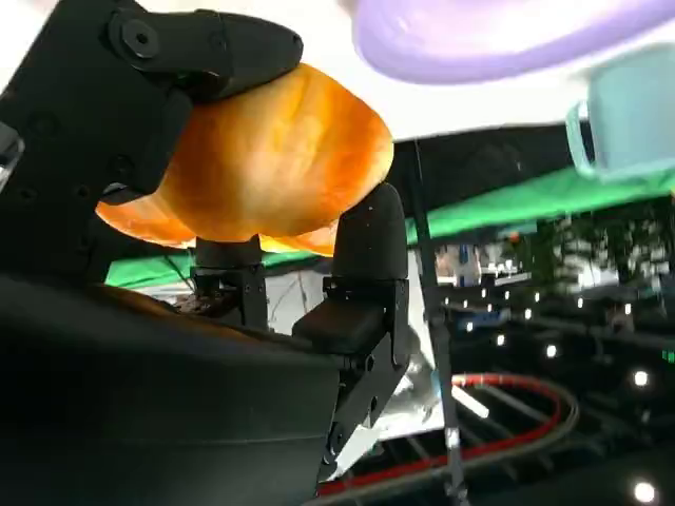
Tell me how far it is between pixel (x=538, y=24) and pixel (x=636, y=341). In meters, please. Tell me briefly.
It's about 5.17 m.
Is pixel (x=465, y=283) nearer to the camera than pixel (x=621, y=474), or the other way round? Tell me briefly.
Pixel (x=621, y=474) is in front.
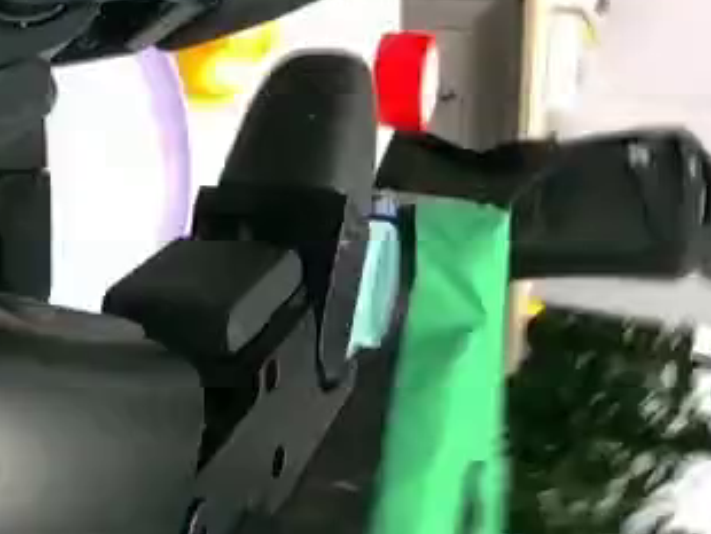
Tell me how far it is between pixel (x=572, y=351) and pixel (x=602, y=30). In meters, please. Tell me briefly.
It's about 2.44 m.
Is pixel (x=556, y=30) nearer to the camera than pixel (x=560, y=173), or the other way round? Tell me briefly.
Pixel (x=560, y=173) is in front.
